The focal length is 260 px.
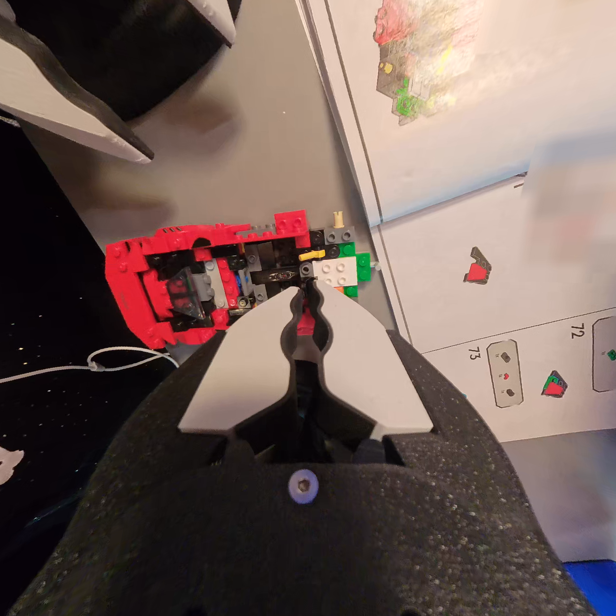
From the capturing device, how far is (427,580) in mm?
39

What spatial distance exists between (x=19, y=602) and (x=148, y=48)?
0.583 ft

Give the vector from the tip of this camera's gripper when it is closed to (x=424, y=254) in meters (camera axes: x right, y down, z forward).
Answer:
(0.067, -0.021, 0.003)

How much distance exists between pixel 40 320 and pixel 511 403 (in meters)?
0.33

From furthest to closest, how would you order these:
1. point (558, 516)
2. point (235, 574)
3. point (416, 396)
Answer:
point (558, 516) > point (416, 396) > point (235, 574)

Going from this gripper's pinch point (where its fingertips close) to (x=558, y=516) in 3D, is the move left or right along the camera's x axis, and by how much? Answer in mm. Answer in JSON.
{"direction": "right", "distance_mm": 212}

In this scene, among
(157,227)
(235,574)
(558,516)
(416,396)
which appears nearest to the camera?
(235,574)

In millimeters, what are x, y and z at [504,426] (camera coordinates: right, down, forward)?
(143, 86, 188)

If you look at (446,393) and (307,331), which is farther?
(307,331)

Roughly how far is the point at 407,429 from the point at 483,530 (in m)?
0.02

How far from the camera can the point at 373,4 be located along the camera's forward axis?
0.11m

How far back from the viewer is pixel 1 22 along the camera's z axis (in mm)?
80

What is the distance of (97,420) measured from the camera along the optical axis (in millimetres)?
199

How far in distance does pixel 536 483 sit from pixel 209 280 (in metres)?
0.29

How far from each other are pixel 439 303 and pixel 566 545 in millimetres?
272

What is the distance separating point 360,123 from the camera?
4.67 inches

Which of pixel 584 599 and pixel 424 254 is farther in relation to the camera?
pixel 424 254

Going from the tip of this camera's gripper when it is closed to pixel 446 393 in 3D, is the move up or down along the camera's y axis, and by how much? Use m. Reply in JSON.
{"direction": "down", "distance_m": 0.033}

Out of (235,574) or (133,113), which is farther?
(133,113)

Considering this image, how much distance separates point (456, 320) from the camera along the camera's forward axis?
16.0cm

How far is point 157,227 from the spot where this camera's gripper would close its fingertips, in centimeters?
10.4

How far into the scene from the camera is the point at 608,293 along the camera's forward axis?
0.467 feet

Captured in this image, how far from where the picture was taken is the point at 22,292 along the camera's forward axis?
17.4 cm

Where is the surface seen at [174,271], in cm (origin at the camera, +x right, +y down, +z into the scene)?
(-7.5, -2.0, 14.6)

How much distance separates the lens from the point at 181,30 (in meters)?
0.11

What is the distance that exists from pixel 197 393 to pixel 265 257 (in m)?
0.09

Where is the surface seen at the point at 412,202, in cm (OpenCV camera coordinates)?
(5.2, -5.2, 12.7)
